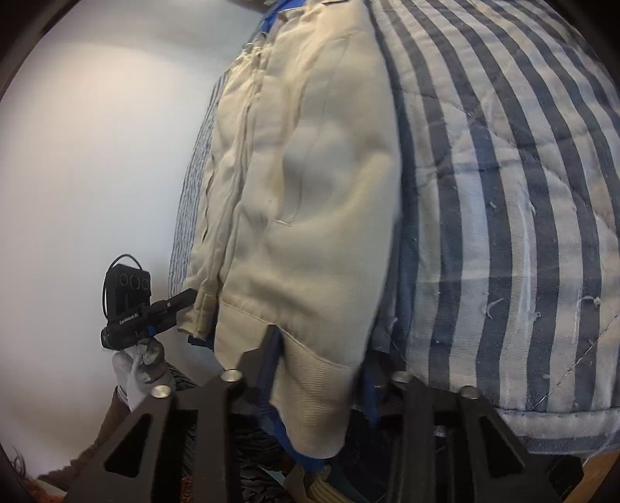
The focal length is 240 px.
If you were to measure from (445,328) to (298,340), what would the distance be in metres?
0.07

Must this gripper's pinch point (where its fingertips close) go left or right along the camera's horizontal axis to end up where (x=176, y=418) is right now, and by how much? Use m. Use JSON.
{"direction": "left", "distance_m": 0.042}

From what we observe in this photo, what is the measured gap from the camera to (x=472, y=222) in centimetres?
8.5

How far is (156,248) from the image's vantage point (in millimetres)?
492

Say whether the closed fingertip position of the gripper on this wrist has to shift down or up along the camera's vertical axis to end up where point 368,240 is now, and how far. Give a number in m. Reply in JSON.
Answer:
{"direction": "up", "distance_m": 0.047}

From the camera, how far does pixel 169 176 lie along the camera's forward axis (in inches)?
19.76

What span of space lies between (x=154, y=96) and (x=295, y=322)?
2.420 ft

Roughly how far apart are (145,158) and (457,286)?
66.8 cm

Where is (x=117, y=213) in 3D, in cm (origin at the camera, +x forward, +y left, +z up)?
(41.7, 45.8, 12.7)

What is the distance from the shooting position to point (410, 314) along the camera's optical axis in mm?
106

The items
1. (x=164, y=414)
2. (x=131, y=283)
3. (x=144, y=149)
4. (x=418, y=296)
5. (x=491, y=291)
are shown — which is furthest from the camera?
(x=144, y=149)

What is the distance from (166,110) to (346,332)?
72.4cm

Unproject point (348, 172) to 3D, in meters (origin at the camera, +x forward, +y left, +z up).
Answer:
(0.095, -0.016, 0.041)

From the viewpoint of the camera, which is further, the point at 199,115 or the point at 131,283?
the point at 199,115

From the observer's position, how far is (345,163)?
0.10 meters

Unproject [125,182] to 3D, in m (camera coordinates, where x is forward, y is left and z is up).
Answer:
(0.423, 0.451, 0.206)

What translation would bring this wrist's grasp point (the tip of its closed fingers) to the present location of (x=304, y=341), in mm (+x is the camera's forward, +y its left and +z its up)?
(-33, 4, 5)

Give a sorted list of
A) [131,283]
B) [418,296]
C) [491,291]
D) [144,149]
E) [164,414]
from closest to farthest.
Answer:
[164,414]
[491,291]
[418,296]
[131,283]
[144,149]

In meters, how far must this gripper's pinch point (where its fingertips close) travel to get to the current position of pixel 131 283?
0.30

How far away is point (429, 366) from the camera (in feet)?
0.32

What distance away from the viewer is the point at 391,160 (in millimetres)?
86

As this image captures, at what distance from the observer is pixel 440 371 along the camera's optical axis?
92 millimetres

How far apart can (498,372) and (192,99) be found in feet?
2.67

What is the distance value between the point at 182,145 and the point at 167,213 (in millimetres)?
194

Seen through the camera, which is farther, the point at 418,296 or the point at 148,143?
the point at 148,143

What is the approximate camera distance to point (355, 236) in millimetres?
89

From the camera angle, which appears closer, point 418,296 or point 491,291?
point 491,291
